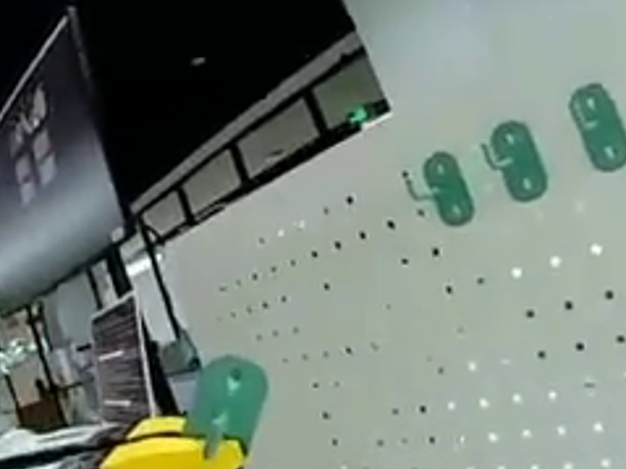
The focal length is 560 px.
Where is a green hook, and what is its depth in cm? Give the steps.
Pixel: (231, 399)
Edges: (215, 448), (240, 357)
Span in the image = √((240 - 215)² + (448 - 357)²) = 94 px
Actual span ≈ 3.3 cm
Distance = focal length · actual span / span in the image = 560 · 3.3 / 94 = 19.7 cm
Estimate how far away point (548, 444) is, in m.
0.29
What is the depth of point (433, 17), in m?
2.65
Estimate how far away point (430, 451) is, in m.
0.37
